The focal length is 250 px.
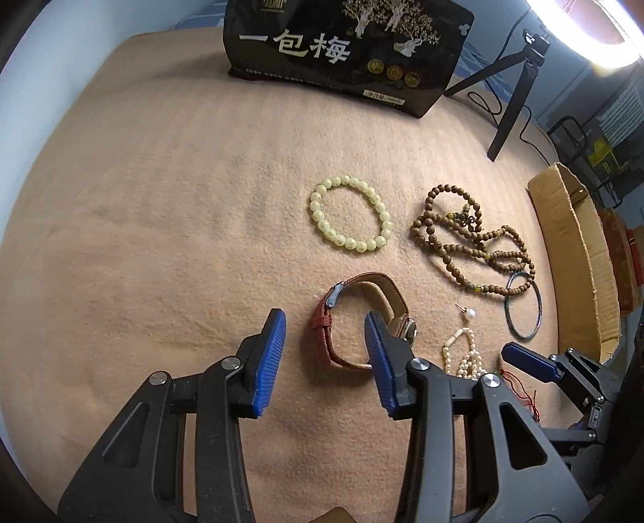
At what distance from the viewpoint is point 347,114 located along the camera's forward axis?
0.213 meters

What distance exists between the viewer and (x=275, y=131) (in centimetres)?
18.7

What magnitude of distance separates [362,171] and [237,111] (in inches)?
4.95

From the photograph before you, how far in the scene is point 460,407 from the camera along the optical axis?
61 mm

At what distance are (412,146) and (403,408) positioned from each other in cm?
22.6

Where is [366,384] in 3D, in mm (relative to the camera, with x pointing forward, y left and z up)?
(135, -26, -79)

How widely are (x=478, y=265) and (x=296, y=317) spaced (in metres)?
0.157

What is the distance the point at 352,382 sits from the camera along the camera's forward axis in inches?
5.26

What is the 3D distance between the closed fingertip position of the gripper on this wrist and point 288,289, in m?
0.029

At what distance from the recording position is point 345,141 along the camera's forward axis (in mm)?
198

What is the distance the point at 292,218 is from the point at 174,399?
0.128 meters

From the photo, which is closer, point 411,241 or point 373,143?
point 411,241

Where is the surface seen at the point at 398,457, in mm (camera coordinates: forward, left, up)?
(119, -51, -136)

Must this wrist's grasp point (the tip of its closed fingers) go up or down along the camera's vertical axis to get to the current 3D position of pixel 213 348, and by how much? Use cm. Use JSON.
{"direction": "down", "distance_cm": 1.9}

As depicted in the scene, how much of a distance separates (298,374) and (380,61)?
27.4cm

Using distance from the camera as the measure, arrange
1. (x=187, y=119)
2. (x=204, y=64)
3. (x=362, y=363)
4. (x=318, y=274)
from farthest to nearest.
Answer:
1. (x=204, y=64)
2. (x=187, y=119)
3. (x=318, y=274)
4. (x=362, y=363)

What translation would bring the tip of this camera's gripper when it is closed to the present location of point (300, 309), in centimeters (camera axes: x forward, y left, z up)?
(1.3, 1.3, 0.2)

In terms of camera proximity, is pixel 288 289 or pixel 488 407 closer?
pixel 488 407

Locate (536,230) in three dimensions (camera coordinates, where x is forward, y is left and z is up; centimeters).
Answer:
(22.5, -26.8, 2.9)

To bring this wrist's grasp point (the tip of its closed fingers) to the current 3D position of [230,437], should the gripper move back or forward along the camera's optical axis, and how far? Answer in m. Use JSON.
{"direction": "back", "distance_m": 0.084}

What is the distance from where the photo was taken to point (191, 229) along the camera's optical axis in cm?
14.5

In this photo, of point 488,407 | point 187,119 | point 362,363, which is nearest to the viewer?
point 488,407

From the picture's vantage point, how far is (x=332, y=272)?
0.155 m

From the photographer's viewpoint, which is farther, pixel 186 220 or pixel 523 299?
pixel 523 299

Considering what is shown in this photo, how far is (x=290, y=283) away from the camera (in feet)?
0.483

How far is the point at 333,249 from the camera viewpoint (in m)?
0.161
